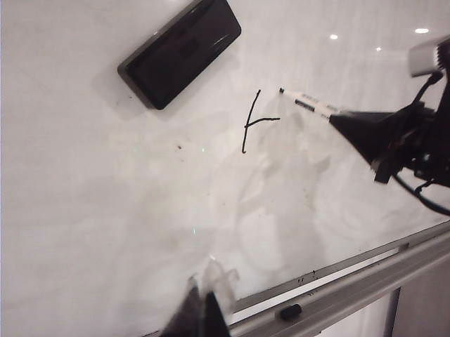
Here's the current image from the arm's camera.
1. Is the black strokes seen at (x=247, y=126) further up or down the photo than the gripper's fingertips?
Up
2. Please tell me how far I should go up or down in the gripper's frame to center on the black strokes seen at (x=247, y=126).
6.4 centimeters down
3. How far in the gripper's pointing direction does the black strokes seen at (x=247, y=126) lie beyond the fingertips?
About 30.6 centimeters
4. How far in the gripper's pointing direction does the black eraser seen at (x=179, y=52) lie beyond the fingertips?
About 24.5 centimeters
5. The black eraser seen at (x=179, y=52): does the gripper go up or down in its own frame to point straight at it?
Up
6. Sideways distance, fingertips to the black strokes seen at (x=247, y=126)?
2.6 centimeters to the right
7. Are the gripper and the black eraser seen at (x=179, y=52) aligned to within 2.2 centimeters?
No
